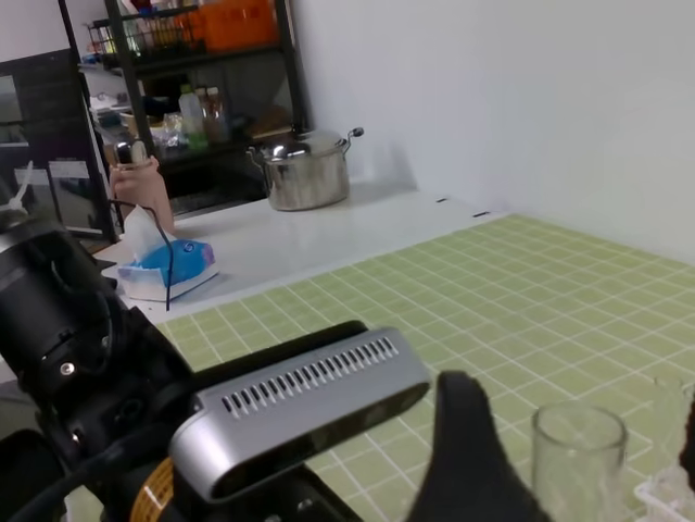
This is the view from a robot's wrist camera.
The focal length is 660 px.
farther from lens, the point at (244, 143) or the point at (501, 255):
the point at (244, 143)
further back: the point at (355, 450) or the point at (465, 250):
the point at (465, 250)
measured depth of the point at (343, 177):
5.3 ft
